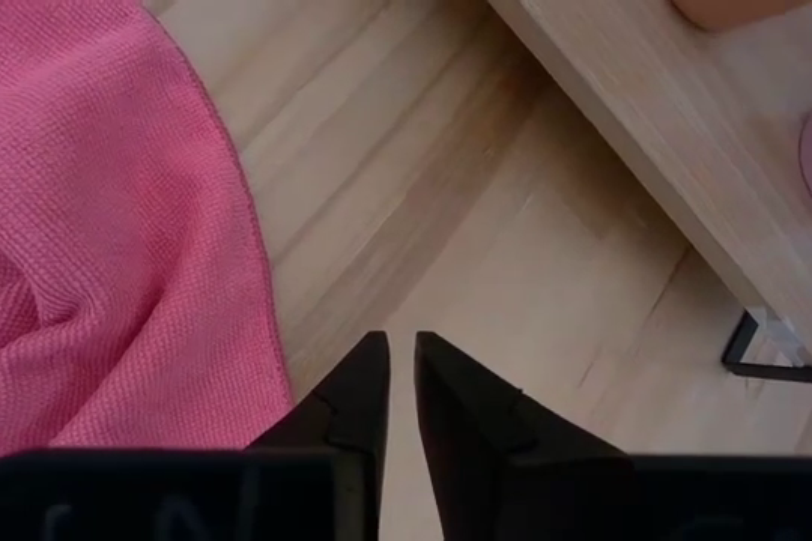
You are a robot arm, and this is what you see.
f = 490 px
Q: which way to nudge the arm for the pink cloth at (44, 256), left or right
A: left
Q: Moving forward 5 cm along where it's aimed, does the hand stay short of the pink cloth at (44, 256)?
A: no
